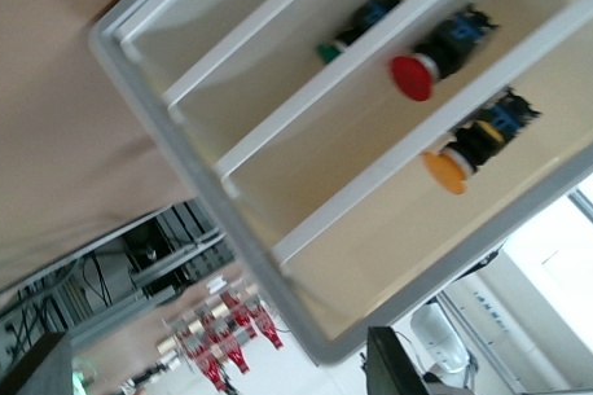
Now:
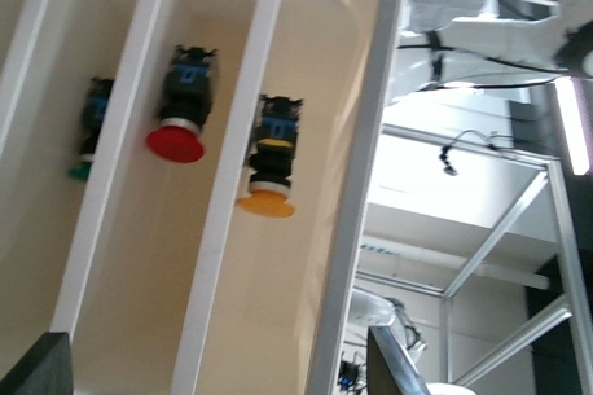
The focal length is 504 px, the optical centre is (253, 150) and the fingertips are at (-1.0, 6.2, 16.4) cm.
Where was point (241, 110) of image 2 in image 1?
[480, 87]
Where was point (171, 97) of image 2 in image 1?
[434, 40]
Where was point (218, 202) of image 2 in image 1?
[408, 143]
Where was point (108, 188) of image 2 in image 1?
[341, 76]
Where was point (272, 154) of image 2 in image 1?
[480, 138]
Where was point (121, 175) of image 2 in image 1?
[355, 73]
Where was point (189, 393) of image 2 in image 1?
[294, 249]
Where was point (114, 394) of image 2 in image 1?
[252, 209]
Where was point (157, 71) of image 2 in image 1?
[438, 13]
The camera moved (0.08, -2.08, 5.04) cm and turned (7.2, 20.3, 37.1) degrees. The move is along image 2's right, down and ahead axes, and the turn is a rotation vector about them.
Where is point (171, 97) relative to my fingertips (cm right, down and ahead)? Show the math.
Same point in image 1: (434, 40)
Lens distortion: small
Corrected for the turn = (434, 40) rotated by (-7.2, -20.3, -37.1) degrees = (182, 77)
Disparity in y = 77 - 97 = -20 px
Pixels from centre = 77 - 150 = -73 px
Depth = (focal length * move down - pixels from centre * move ahead) / disparity = (504 * (-2.08) - (-73) * 5.04) / (-20) = (-1048.32 - (-367.92)) / (-20) = -680.4 / (-20) = 34.0 cm
Right of the camera = (x - centre x) * depth / focal length = (171 - 253) * 34.0 / 504 = -5.5 cm
Down from the camera = (y - centre y) * depth / focal length = (97 - 150) * 34.0 / 504 = -3.6 cm
Offset = (right, down, depth) - fingertips = (-5.5, -3.6, 34.0) - (-1.0, 6.2, 16.4) = (-4.5, -9.8, 17.6) cm
Is that point where the fingertips would close? no
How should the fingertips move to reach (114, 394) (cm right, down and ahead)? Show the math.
Same point in image 1: (252, 209)
Lens distortion: small
Corrected for the turn = (252, 209) rotated by (-7.2, -20.3, -37.1) degrees = (138, 322)
Disparity in y = 322 - 394 = -72 px
Pixels from centre = 322 - 150 = 172 px
Depth = (focal length * move down - pixels from centre * move ahead) / disparity = (504 * (-2.08) - 172 * 5.04) / (-72) = (-1048.32 - 866.88) / (-72) = -1915.2 / (-72) = 26.6 cm
Right of the camera ≈ -7.5 cm
Down from the camera ≈ 13.0 cm
Offset = (right, down, depth) - fingertips = (-7.5, 13.0, 26.6) - (-1.0, 6.2, 16.4) = (-6.5, 6.8, 10.2) cm
Is that point where the fingertips would close? no
